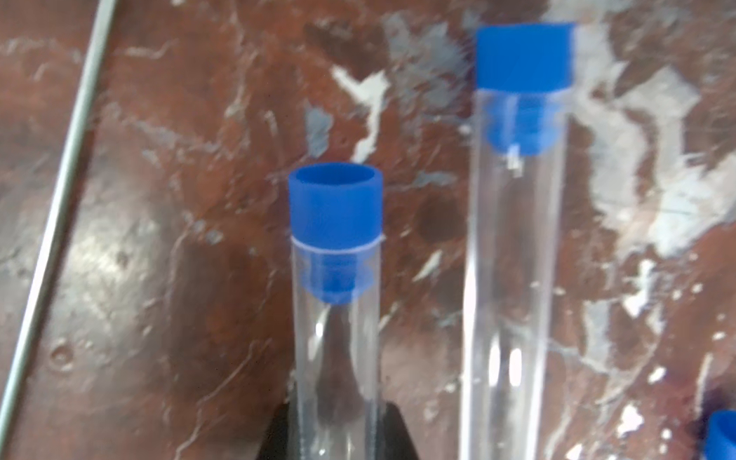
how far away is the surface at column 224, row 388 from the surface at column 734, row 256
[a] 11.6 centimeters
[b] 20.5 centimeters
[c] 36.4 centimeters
[a]
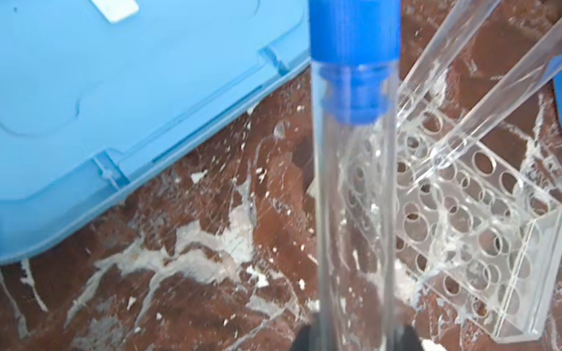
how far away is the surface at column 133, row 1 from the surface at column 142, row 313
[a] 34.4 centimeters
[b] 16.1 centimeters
[b]
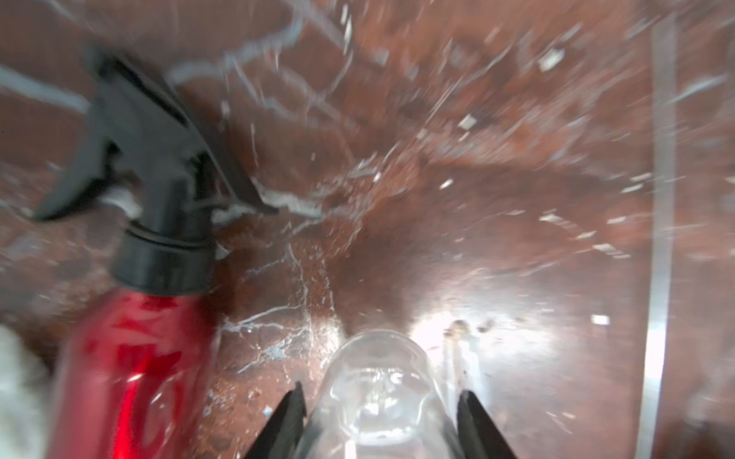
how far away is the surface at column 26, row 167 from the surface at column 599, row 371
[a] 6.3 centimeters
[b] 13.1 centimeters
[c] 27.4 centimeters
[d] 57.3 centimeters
[c]
